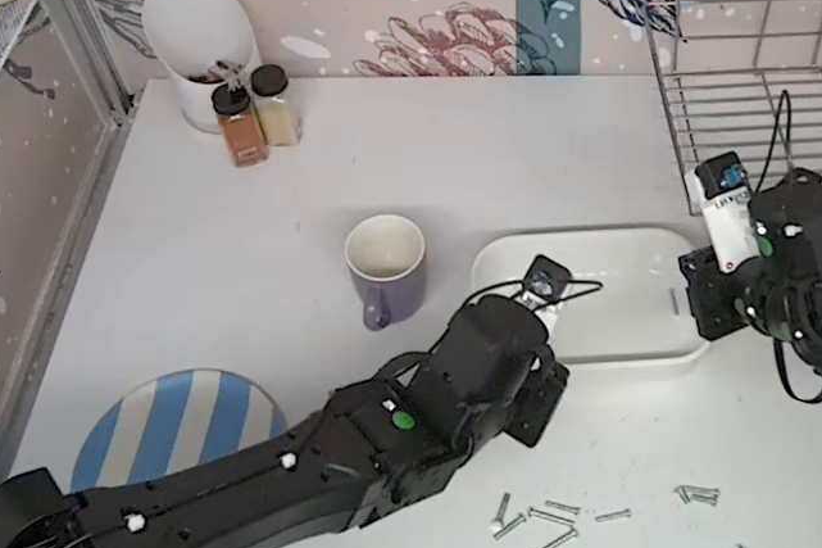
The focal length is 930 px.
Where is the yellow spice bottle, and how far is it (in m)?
(282, 122), 1.147 m
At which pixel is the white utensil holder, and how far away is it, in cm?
(205, 32), 112.9 cm
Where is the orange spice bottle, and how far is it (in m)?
(248, 141), 1.130 m
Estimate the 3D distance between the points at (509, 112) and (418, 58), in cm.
14.2
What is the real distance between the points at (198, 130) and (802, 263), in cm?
81.3
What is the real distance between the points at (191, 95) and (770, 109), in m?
0.720
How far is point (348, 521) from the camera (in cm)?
57.3
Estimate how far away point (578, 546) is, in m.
0.865
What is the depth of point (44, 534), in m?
0.476
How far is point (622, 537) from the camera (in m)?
0.874
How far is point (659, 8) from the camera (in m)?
1.215
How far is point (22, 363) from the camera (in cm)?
104.7
